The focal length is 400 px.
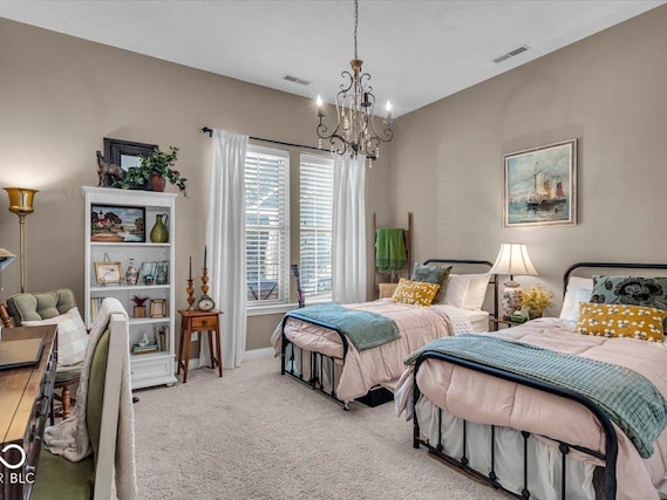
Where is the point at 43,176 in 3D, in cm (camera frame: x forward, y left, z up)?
(335, 250, 64)

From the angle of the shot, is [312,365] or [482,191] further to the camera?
[482,191]

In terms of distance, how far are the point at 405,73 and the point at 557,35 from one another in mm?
1399

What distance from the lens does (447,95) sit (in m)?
4.98

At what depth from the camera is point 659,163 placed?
3298 mm

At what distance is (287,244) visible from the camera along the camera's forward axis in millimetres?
4817

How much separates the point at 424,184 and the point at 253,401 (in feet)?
11.3

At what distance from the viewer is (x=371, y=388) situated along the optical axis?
3196 millimetres

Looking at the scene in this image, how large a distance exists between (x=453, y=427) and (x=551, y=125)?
10.2 feet

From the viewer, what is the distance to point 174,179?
361 cm

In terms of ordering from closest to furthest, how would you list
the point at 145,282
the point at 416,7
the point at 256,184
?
the point at 416,7
the point at 145,282
the point at 256,184

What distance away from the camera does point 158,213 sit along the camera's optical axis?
3.78 meters

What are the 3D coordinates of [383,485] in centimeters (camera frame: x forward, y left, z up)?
(218, -27, -128)

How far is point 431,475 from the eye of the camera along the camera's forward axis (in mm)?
2276

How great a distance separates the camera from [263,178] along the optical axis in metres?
4.67

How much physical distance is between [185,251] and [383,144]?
3.22m

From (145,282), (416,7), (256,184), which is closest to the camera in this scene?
(416,7)

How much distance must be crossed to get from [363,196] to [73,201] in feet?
10.9

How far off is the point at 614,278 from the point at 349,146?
226 cm

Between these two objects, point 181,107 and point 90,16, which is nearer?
point 90,16

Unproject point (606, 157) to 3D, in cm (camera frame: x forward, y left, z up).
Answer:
(360, -239, 81)

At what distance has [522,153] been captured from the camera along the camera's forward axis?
4196mm
